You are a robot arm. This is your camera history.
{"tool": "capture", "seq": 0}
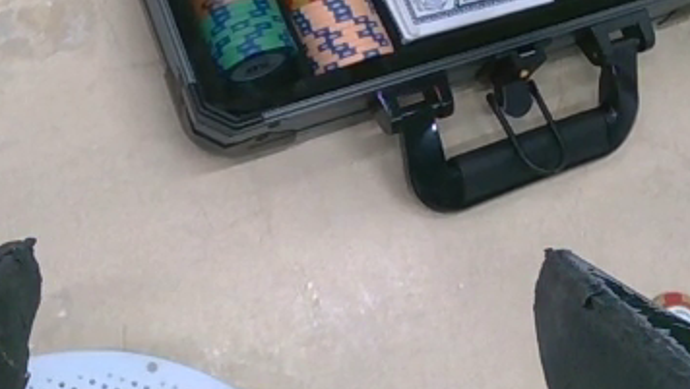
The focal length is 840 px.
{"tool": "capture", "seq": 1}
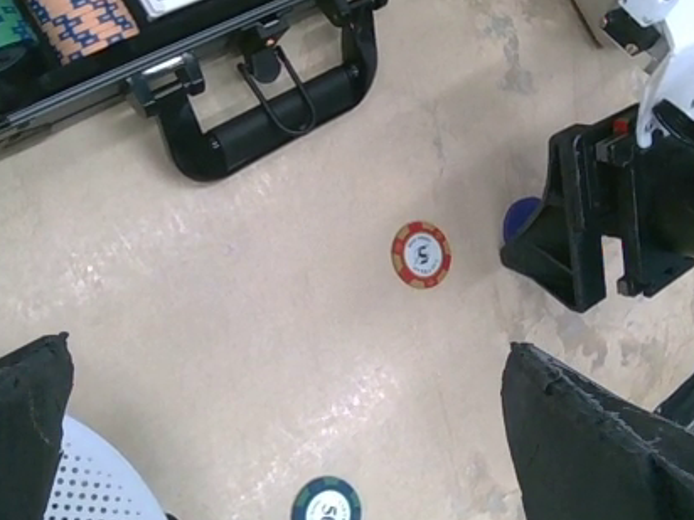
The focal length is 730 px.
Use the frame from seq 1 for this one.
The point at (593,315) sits 0.495 m from the camera.
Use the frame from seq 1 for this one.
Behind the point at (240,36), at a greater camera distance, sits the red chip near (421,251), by 0.084 m.
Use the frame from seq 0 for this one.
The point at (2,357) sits 0.130 m from the camera.
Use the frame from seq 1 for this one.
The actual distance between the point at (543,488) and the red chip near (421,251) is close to 0.318 m.
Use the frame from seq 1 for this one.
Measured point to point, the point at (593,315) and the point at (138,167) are 0.314 m apart.
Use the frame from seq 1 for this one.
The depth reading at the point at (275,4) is 0.353 m.
